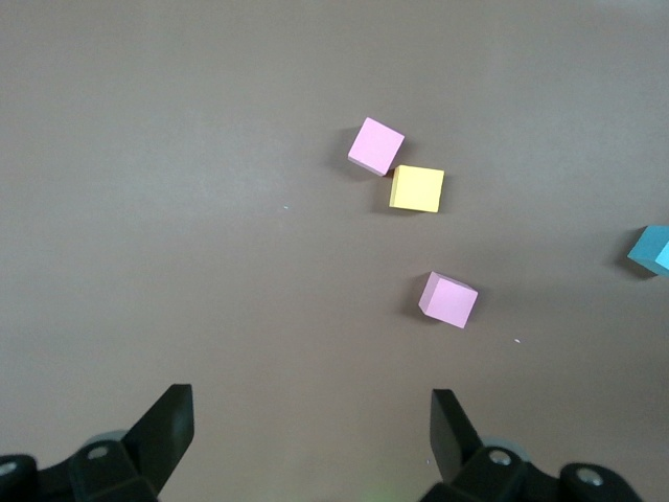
Q1. Please tell me the depth of the spot at 158,321 as seen from the camera.
[A] 67.2 centimetres
[B] 118.9 centimetres
[C] 38.0 centimetres
[D] 21.5 centimetres
A1. A

Q2. Tell me the distance from the viewpoint to the spot at 76,58.
[A] 62.2 centimetres
[B] 102.2 centimetres
A2. A

Q3. The spot at 333,175 to the spot at 158,321, how far?
[A] 37.8 centimetres
[B] 20.1 centimetres
[C] 10.7 centimetres
A3. A

Q4. From the camera, how far is the spot at 562,237?
[A] 208.7 centimetres
[B] 140.9 centimetres
[C] 95.1 centimetres
[D] 64.2 centimetres
A4. D

